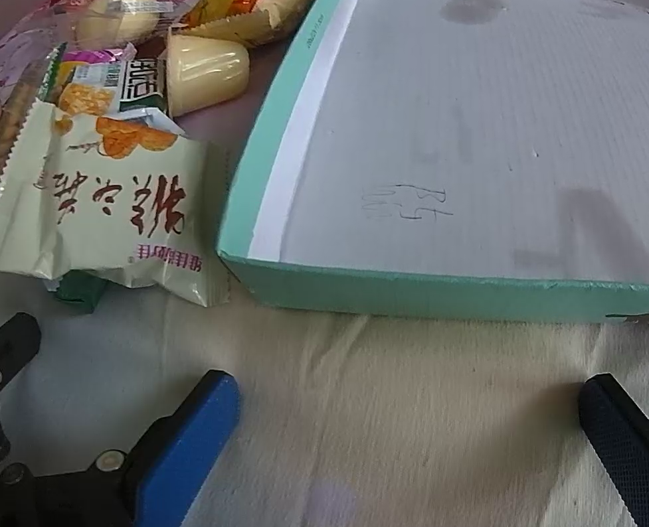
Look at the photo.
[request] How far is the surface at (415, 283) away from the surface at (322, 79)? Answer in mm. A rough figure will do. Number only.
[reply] 108
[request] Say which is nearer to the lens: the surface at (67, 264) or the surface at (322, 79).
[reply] surface at (67, 264)
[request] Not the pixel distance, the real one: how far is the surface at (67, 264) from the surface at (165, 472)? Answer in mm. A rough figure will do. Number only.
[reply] 70
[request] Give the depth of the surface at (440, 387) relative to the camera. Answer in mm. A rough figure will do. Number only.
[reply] 101
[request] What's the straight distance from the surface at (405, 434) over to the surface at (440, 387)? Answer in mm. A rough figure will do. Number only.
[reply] 16
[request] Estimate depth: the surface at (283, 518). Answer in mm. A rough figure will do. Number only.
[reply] 93
